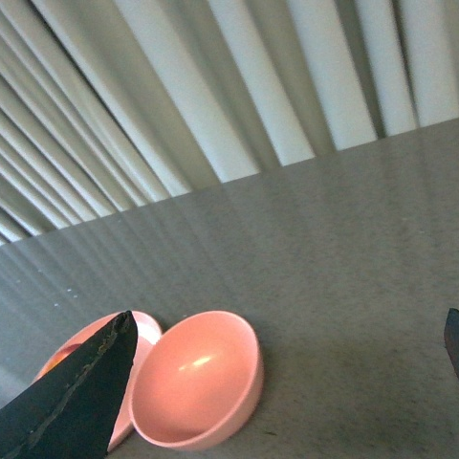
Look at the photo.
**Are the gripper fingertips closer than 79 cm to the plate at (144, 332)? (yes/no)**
Yes.

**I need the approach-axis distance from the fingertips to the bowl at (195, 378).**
It's 19.8 cm.

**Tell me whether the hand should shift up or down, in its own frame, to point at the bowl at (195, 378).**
In the gripper frame, pointing straight at the bowl at (195, 378) requires the gripper to move down.

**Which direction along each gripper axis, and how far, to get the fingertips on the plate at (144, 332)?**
You'd move 14.3 cm to the left, 28.6 cm down and 28.6 cm forward.

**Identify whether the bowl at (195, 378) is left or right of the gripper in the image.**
That's left.

